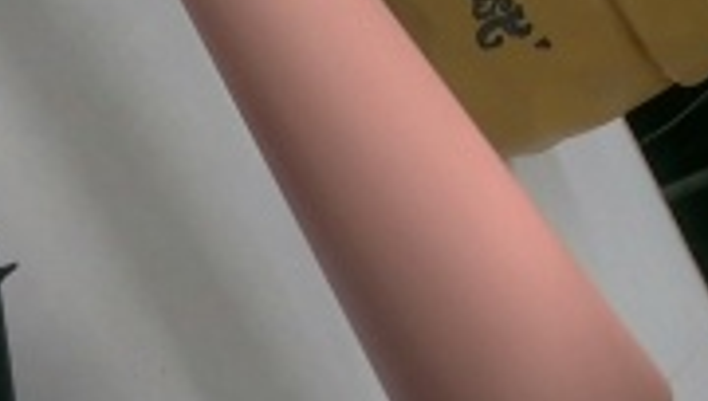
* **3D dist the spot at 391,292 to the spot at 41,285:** 51 millimetres
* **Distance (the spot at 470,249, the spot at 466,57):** 136 millimetres
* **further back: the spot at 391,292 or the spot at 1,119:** the spot at 1,119
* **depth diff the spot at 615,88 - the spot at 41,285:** 108 millimetres
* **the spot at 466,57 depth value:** 224 millimetres
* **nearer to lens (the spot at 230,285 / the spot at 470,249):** the spot at 470,249
